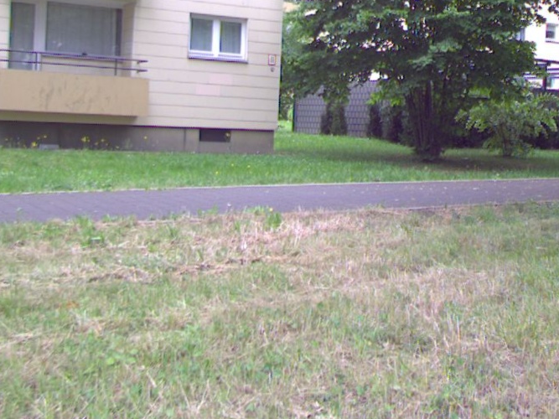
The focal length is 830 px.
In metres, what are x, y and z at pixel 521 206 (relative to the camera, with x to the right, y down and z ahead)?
(3.18, -0.03, 10.78)

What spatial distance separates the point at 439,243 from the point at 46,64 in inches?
533

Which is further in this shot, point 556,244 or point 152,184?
point 152,184

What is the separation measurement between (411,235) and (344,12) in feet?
39.5

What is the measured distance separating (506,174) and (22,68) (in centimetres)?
967

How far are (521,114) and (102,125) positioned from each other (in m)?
10.9

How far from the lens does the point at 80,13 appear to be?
18.8 m

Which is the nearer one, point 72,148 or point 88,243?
point 88,243

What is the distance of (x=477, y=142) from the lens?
970 inches

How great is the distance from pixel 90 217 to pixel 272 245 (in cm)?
237

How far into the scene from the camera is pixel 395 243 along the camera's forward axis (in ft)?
24.3

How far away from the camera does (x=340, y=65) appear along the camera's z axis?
1828 cm

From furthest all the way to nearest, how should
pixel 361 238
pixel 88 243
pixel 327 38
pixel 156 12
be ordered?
pixel 327 38
pixel 156 12
pixel 361 238
pixel 88 243

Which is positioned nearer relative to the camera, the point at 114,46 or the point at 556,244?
the point at 556,244

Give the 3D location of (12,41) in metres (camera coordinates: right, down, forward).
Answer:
(-5.82, -3.55, 18.31)

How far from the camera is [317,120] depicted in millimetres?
29410

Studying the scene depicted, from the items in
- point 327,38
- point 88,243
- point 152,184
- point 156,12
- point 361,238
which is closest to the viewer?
point 88,243

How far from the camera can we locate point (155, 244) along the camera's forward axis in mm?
6776

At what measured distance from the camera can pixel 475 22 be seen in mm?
16064

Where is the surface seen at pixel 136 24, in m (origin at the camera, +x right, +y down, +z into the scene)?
(-3.16, -3.94, 18.30)

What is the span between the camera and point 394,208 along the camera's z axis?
9.89 meters

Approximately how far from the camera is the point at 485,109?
73.2 ft

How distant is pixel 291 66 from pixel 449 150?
4.83 m
